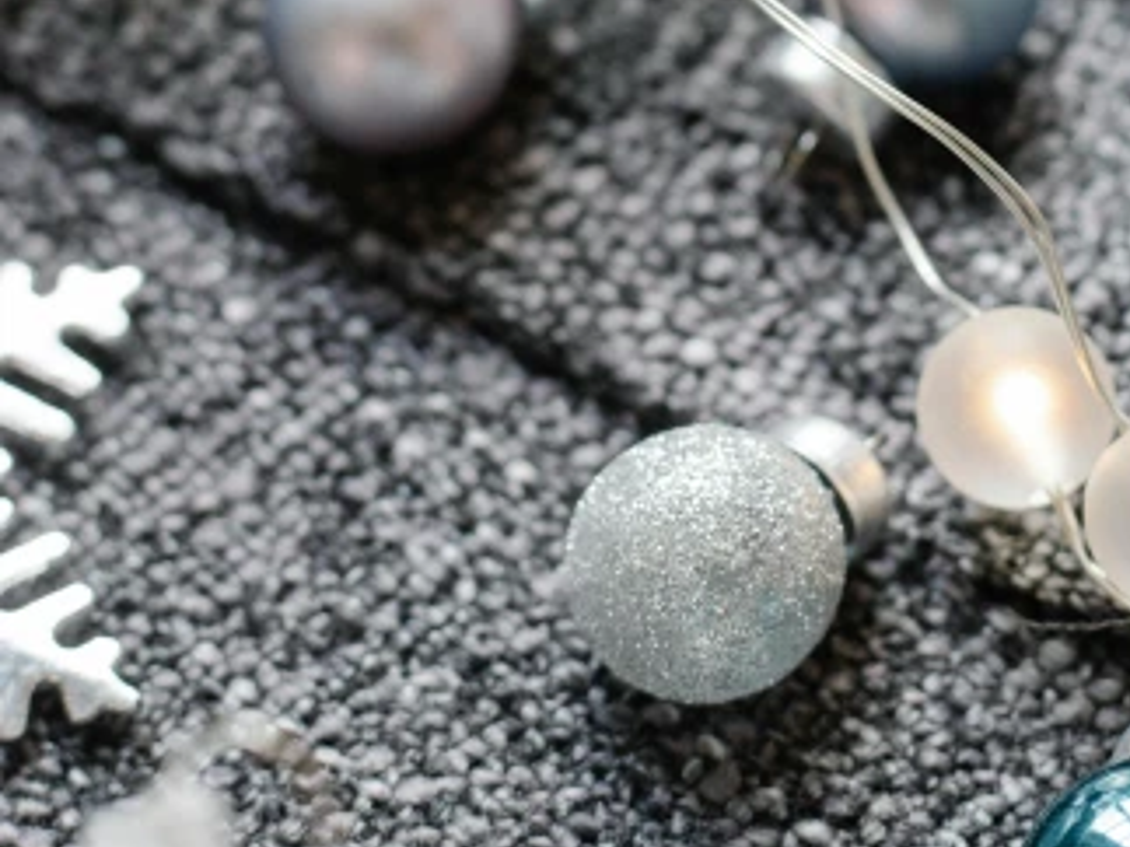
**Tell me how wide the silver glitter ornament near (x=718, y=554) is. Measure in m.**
0.026 meters

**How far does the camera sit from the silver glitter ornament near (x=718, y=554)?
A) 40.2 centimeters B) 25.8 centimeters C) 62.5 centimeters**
A) 40.2 centimeters

